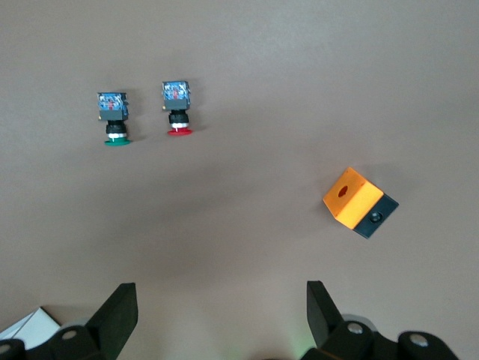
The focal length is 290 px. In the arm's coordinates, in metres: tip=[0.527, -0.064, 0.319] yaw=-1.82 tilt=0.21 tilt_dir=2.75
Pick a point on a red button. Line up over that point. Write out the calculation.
Red button: at (177, 109)
Where the gripper would land: (238, 153)
Error right in the image ≈ -0.088 m
Error up in the image ≈ 0.073 m
Image right, in the arm's axes = (cos(yaw), sin(yaw)) = (cos(-1.82), sin(-1.82)) = (-0.247, -0.969)
Image up, in the arm's axes = (-sin(yaw), cos(yaw)) = (0.969, -0.247)
Move = error right · image right + error up · image up = -0.088 · (-0.247, -0.969) + 0.073 · (0.969, -0.247) = (0.092, 0.067) m
Target = tip + move = (0.527, -0.064) + (0.092, 0.067) = (0.619, 0.003) m
Distance to move = √(0.092² + 0.067²) = 0.114 m
Lined up to begin with (within 0.02 m)? 0.114 ≥ 0.02, so no
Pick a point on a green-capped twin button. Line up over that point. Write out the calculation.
Green-capped twin button: at (114, 121)
Where the gripper would land: (238, 153)
Error right in the image ≈ -0.185 m
Error up in the image ≈ 0.057 m
Image right, in the arm's axes = (cos(yaw), sin(yaw)) = (cos(-1.82), sin(-1.82)) = (-0.247, -0.969)
Image up, in the arm's axes = (-sin(yaw), cos(yaw)) = (0.969, -0.247)
Move = error right · image right + error up · image up = -0.185 · (-0.247, -0.969) + 0.057 · (0.969, -0.247) = (0.101, 0.165) m
Target = tip + move = (0.527, -0.064) + (0.101, 0.165) = (0.628, 0.101) m
Distance to move = √(0.101² + 0.165²) = 0.193 m
Lined up to begin with (within 0.02 m)? 0.193 ≥ 0.02, so no
